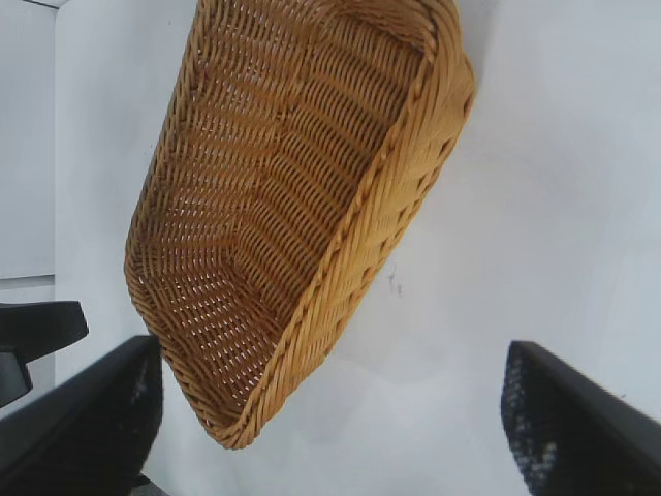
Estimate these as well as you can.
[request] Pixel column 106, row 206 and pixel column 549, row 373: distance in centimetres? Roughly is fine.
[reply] 56
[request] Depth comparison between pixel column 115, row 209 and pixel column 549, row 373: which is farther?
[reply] pixel column 115, row 209
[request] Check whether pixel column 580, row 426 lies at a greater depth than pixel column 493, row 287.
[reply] no
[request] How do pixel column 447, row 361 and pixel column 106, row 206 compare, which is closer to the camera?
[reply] pixel column 447, row 361
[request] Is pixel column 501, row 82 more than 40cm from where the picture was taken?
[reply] no
